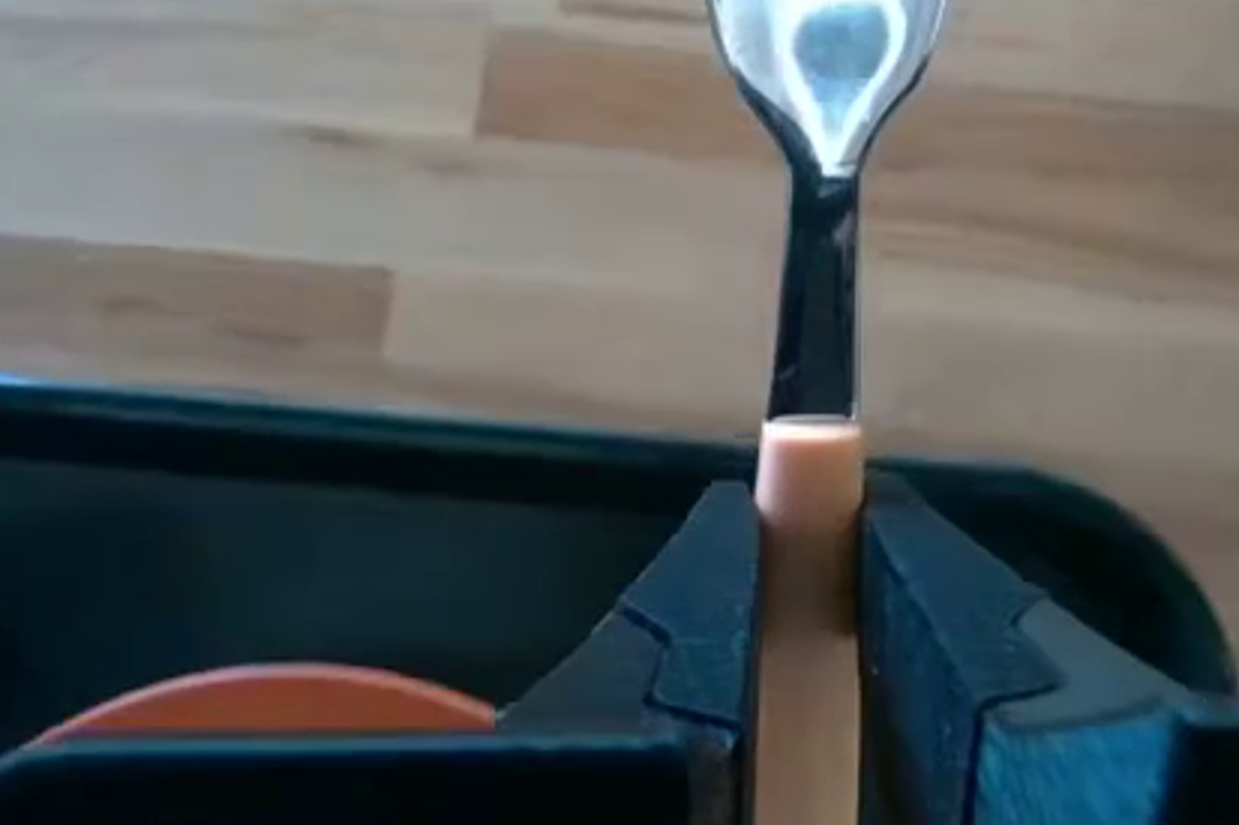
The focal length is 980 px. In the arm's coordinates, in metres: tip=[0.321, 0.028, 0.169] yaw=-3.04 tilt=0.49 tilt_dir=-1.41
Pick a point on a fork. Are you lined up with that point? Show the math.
Fork: pixel (820, 40)
Spot straight below the gripper: (796, 525)
Gap right in the image ≈ 0.002 m
Gap up in the image ≈ 0.052 m
Image right, in the arm's axes = (cos(yaw), sin(yaw)) = (cos(-3.04), sin(-3.04)) = (-0.995, -0.101)
Image up, in the arm's axes = (-sin(yaw), cos(yaw)) = (0.101, -0.995)
Move = gap right * image right + gap up * image up = 0.002 * (-0.995, -0.101) + 0.052 * (0.101, -0.995) = (0.003, -0.052) m
Goal = tip + move = (0.321, 0.028) + (0.003, -0.052) = (0.324, -0.024) m
Length of the move = sqrt(0.003^2 + (-0.052)^2) = 0.052 m
Lined up (within 0.02 m)? 0.052 >= 0.02, so no
